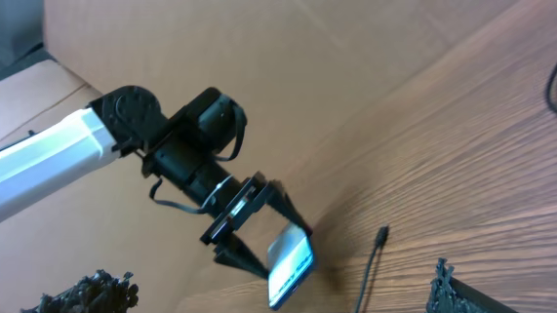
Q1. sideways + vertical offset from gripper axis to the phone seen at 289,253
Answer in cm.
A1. 1.1 to the right and 17.8 down

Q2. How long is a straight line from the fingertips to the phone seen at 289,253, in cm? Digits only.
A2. 30.1

